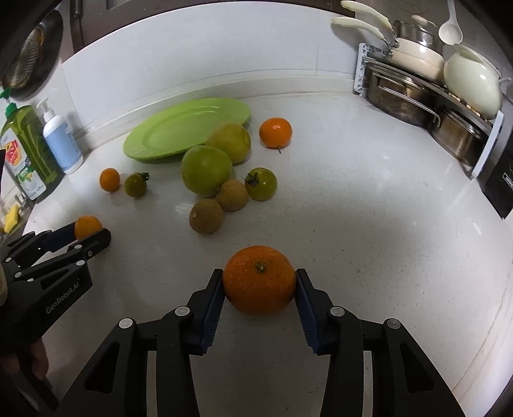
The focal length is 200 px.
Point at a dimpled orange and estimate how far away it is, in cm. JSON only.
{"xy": [259, 282], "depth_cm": 9.4}
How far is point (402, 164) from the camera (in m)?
0.225
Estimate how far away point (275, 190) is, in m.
0.176
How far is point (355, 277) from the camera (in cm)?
13.3
